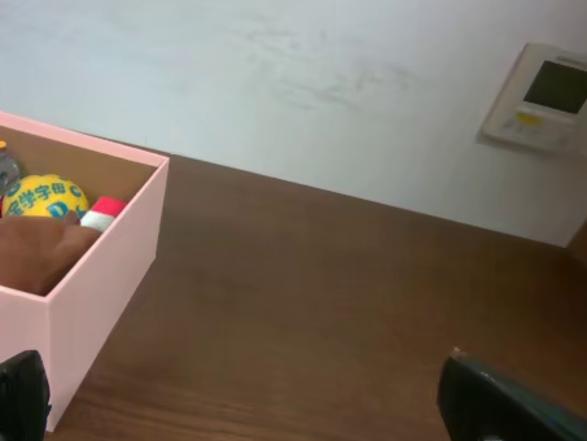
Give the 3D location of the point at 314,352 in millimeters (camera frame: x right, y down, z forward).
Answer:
(16, 108, 349)

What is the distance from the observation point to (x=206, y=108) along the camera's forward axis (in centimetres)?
58.2

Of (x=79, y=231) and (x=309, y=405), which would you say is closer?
(x=79, y=231)

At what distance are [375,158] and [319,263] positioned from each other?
0.236 m

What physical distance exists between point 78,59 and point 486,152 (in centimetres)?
58.7

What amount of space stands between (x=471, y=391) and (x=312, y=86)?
0.535m

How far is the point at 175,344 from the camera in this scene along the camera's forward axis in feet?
1.014

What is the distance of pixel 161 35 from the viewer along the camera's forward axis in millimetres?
531

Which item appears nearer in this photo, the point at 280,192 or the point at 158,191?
the point at 158,191

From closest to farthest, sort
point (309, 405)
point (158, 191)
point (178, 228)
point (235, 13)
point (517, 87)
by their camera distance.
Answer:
point (309, 405)
point (158, 191)
point (178, 228)
point (235, 13)
point (517, 87)

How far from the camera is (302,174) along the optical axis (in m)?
0.641

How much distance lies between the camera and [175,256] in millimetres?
401

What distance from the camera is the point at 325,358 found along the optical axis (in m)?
0.346

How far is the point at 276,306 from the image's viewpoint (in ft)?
1.254

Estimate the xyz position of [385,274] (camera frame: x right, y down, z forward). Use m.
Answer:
(0.103, 0.061, 0.490)

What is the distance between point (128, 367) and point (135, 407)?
1.25 inches

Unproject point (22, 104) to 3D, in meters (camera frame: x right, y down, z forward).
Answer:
(-0.385, -0.165, 0.557)

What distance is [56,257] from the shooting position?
243 millimetres

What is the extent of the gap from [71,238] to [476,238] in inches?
22.66

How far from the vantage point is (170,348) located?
304 millimetres

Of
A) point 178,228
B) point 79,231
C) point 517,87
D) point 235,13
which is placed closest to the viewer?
point 79,231

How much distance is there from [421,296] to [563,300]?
220mm

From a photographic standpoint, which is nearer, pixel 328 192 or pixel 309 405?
pixel 309 405
